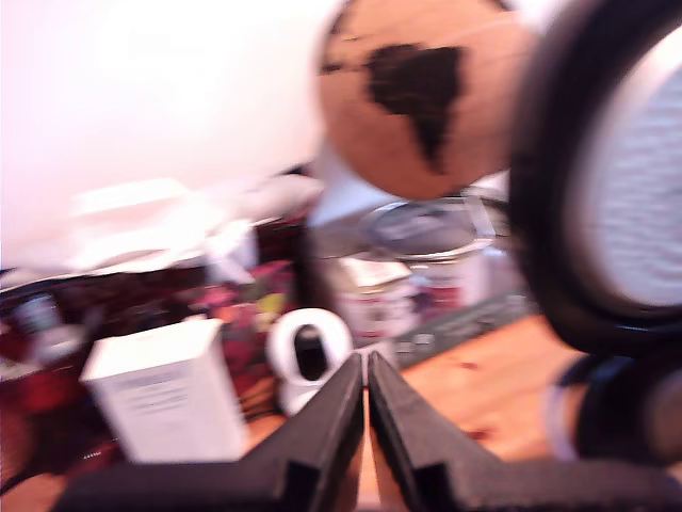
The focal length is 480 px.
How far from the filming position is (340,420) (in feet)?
0.303

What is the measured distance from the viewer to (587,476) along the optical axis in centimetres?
5.4

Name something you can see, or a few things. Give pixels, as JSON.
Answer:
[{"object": "lid", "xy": [613, 180]}, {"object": "white box", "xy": [169, 389]}, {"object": "globe", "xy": [426, 91]}]

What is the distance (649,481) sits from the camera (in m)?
0.053

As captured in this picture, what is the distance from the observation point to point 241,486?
2.15 inches

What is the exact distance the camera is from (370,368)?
0.391 ft

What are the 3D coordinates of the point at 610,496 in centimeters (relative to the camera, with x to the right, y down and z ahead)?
(2.8, 2.6, 5.1)

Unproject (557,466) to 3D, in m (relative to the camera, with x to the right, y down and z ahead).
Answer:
(0.025, 0.025, 0.056)

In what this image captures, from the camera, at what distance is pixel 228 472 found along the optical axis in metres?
0.057

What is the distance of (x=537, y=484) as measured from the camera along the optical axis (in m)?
0.053

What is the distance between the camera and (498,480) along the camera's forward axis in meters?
0.054
